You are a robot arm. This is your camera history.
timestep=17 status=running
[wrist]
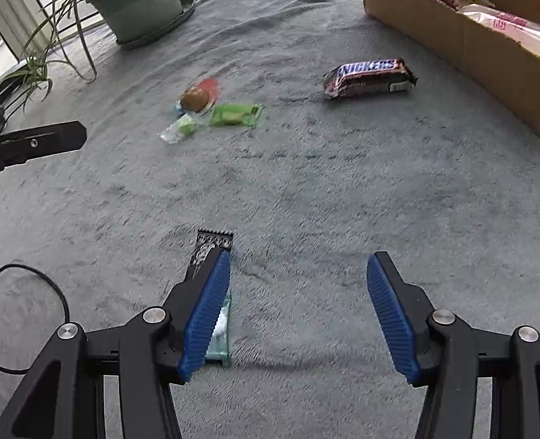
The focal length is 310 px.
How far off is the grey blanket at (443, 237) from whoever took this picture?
Depth: 6.4 in.
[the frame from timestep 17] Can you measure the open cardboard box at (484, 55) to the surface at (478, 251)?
Roughly 6.1 in.
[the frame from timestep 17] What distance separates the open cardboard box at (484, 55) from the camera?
The open cardboard box at (484, 55) sits about 6.8 in away.
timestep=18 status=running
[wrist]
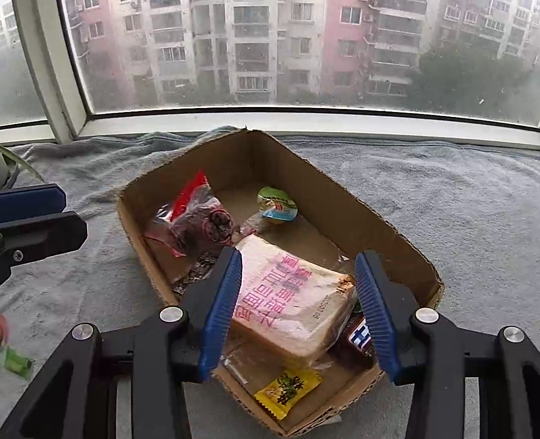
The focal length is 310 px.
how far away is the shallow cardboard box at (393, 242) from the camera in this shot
I'd say 9.3 in.
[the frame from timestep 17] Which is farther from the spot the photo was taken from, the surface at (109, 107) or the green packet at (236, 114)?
Looks like the surface at (109, 107).
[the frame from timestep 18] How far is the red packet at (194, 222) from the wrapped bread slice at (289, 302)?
It's about 4.0 in.
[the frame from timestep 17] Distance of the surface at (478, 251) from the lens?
Maybe 6.0 in.
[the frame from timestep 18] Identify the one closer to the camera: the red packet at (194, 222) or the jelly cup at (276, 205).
The closer one is the red packet.
